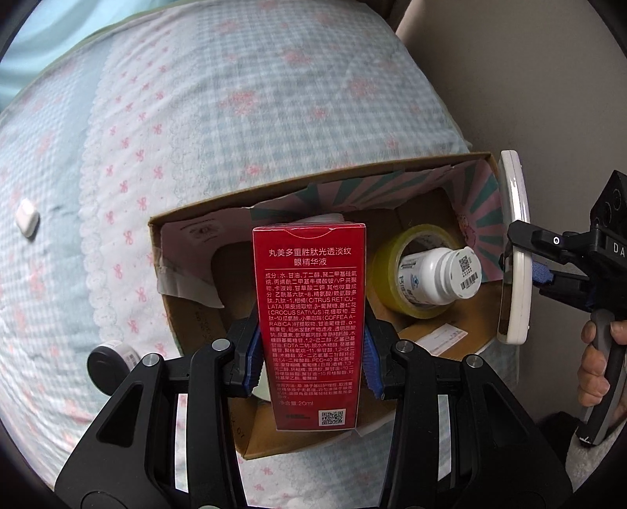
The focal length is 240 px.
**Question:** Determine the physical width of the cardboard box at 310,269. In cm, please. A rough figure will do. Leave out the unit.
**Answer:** 4

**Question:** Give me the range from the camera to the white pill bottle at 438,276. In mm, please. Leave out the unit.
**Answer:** 161

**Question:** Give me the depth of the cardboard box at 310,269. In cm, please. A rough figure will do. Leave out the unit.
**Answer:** 9

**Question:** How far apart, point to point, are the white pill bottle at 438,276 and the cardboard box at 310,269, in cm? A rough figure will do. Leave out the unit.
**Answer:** 12

